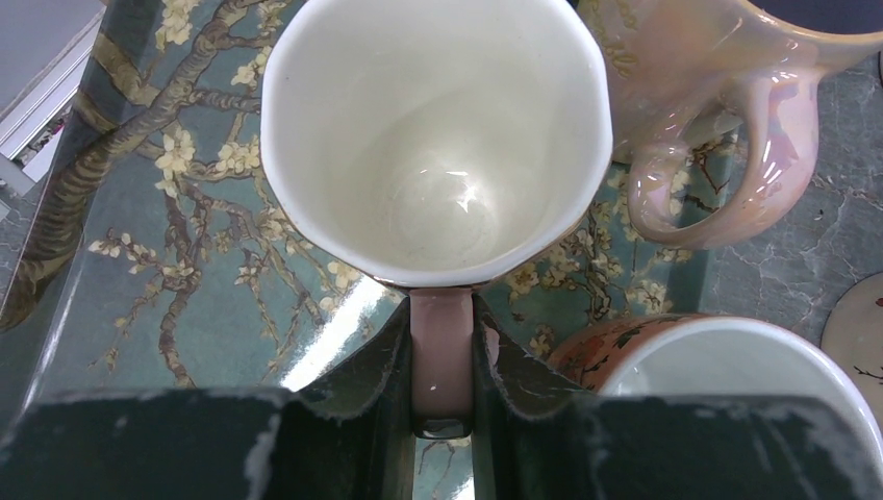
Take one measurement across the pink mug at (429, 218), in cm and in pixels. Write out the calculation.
Real size: about 6.3 cm
Endpoints: (291, 218), (580, 218)
Size in the image = 580 - 291 = 289 px
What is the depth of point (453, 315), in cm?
11.4
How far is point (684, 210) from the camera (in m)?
0.221
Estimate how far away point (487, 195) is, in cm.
15.8
